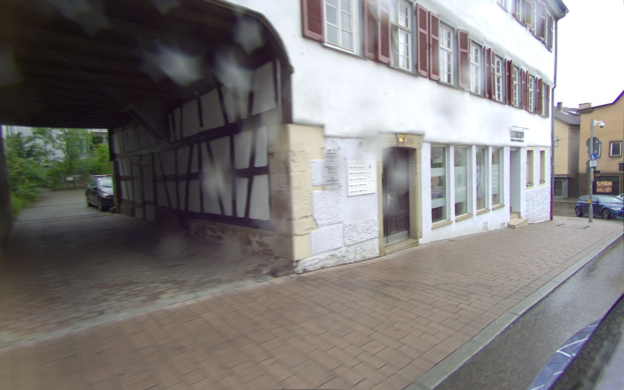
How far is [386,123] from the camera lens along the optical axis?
666cm

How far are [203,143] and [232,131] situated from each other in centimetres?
137

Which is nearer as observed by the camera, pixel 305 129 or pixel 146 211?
pixel 305 129

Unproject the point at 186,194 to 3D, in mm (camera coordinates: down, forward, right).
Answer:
(92, 8556, -3227)

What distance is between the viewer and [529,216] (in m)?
13.8

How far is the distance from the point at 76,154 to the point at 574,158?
176ft

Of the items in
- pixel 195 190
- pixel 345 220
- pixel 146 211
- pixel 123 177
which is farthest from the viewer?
pixel 123 177

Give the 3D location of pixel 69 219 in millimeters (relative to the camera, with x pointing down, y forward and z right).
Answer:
(1037, 12132, -8972)

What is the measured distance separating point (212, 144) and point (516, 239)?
8489 mm

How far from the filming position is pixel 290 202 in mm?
5127

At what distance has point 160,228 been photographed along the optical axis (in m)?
9.45

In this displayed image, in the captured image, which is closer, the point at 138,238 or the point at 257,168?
the point at 257,168

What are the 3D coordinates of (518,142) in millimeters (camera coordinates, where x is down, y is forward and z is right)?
(-1790, 12261, 7994)

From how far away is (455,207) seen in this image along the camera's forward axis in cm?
904

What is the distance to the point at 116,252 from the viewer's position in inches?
263

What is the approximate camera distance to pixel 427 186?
7936 millimetres

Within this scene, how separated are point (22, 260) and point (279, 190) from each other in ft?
17.0

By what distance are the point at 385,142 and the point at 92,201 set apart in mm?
15514

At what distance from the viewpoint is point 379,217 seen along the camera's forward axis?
6622 millimetres

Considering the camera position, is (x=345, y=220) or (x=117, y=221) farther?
(x=117, y=221)

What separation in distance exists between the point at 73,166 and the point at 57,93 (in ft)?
94.6

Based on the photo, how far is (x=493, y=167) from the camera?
1086 cm

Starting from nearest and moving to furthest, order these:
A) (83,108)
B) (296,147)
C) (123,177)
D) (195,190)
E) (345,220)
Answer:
(296,147), (345,220), (195,190), (83,108), (123,177)
